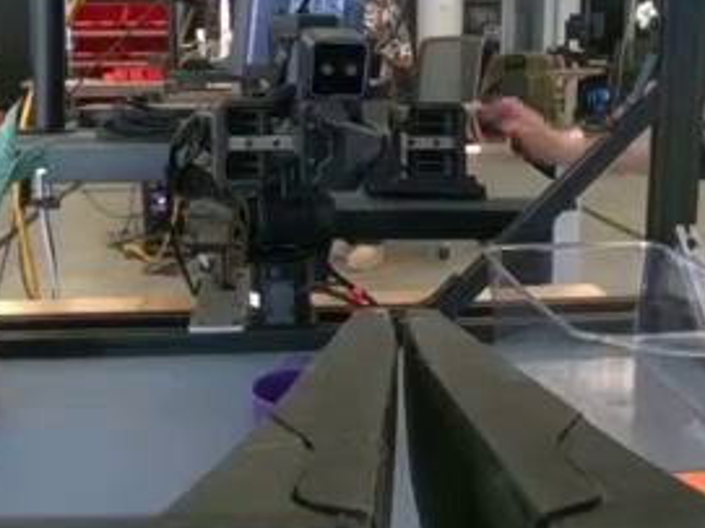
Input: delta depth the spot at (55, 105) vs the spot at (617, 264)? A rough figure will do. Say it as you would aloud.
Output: three hundred seventy-six millimetres
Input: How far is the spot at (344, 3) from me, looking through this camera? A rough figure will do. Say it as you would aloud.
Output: one thousand three hundred fifty-one millimetres
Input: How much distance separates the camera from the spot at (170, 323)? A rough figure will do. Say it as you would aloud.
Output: seven hundred ninety-four millimetres
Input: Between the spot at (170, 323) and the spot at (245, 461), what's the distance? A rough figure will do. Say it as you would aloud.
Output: seven hundred forty-five millimetres
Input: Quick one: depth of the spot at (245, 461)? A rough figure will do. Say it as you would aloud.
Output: sixty-eight millimetres
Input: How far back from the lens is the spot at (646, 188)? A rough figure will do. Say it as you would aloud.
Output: eight hundred millimetres
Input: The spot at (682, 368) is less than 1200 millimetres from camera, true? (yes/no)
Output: yes
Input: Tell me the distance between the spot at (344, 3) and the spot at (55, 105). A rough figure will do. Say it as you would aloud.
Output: four hundred eighty-nine millimetres
